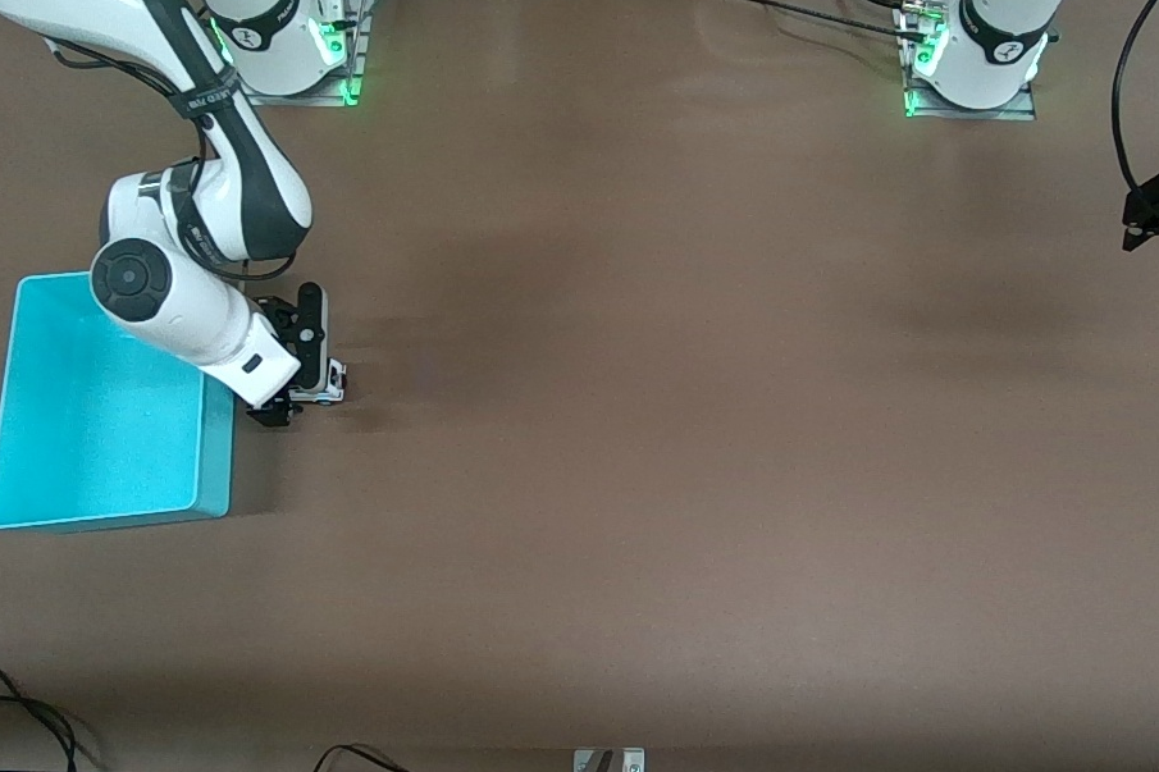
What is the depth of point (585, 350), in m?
1.125
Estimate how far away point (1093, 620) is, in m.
1.013
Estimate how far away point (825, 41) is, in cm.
127.7
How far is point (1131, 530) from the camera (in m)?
1.047
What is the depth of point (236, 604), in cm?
101.7
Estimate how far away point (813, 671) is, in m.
0.996
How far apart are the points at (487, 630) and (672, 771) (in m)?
0.271
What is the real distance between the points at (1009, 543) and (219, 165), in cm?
98.1
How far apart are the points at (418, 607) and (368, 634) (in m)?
0.065
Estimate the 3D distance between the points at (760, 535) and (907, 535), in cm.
18.4
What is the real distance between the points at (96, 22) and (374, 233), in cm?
53.4
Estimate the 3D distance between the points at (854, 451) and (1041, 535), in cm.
25.0
